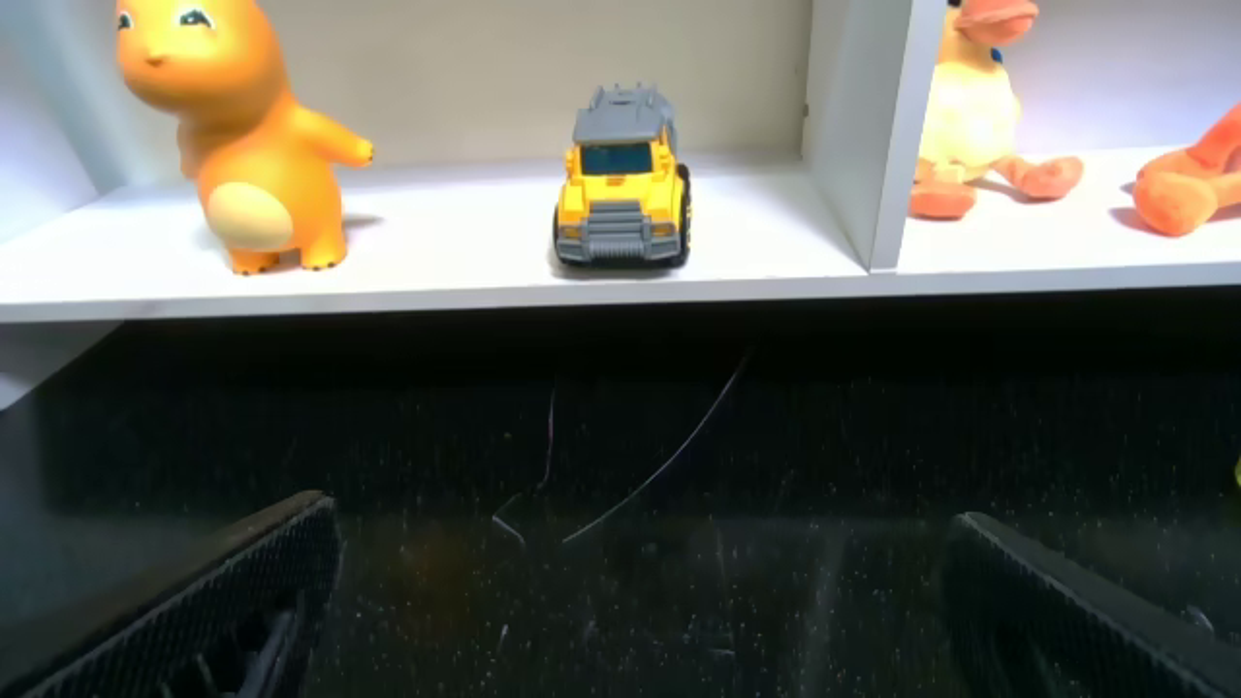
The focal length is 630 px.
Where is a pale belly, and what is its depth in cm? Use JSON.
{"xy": [247, 214], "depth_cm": 30.5}
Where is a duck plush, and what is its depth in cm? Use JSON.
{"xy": [1187, 187], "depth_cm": 27.3}
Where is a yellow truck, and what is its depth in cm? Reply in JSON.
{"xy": [623, 210], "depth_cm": 27.1}
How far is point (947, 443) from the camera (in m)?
0.321
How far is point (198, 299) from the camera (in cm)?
32.1
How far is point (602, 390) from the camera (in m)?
0.380
